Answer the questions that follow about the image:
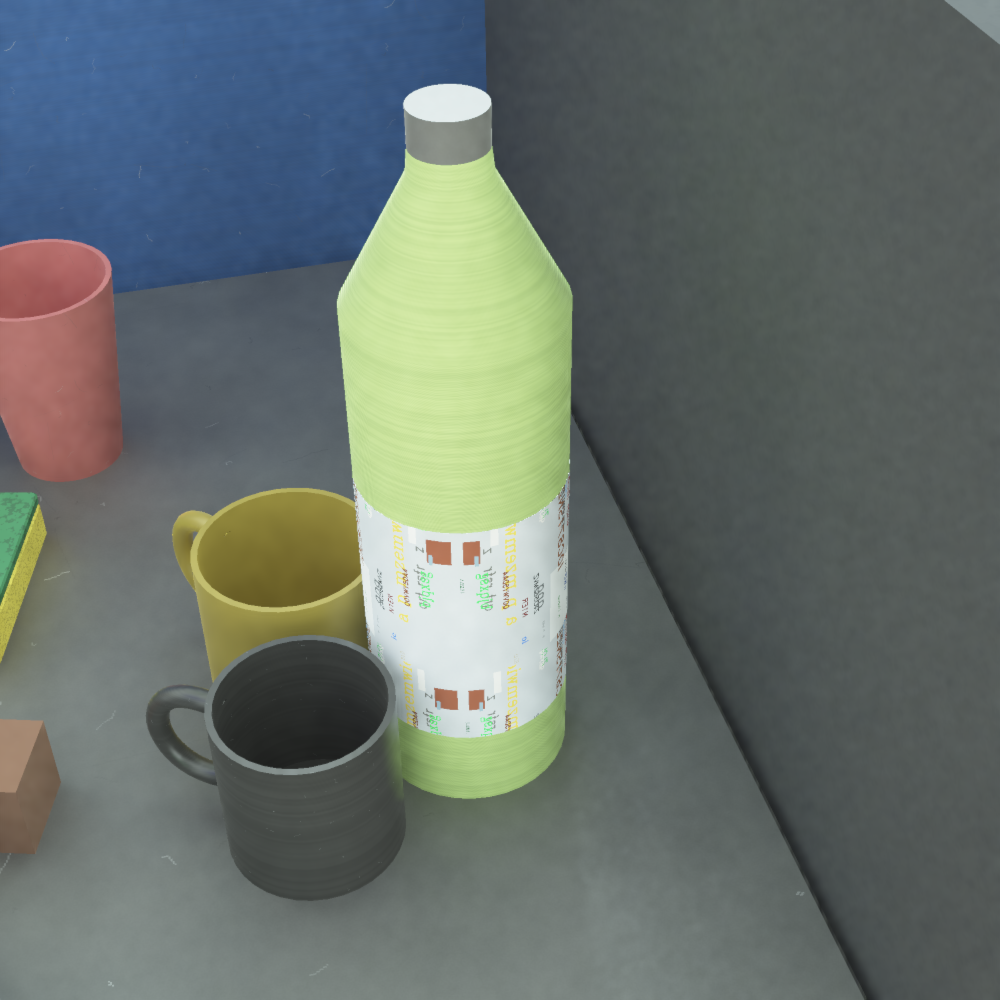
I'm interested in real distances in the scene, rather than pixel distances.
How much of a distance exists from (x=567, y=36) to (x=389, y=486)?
1.092 feet

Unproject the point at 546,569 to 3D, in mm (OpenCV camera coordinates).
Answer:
(19, 28, 635)

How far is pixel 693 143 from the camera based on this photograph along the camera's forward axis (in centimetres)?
66.1

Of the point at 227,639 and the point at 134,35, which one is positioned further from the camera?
the point at 134,35

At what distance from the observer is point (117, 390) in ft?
2.87

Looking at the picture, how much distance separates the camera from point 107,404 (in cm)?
86.5

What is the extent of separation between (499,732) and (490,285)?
215 millimetres

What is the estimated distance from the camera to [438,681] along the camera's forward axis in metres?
0.65

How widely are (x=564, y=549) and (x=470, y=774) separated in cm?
11.6

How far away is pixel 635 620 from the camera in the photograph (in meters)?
0.79

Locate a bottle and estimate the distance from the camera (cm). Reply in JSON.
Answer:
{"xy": [462, 457], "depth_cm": 57.8}

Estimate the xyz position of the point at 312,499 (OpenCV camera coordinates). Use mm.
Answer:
(-88, 0, 739)

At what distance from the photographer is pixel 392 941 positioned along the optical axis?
64.2 centimetres

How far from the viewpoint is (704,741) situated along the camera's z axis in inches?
28.49

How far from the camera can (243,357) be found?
0.97 m

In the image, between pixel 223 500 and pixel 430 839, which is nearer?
pixel 430 839

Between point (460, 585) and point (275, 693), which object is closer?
point (460, 585)

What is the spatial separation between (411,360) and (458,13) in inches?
19.86
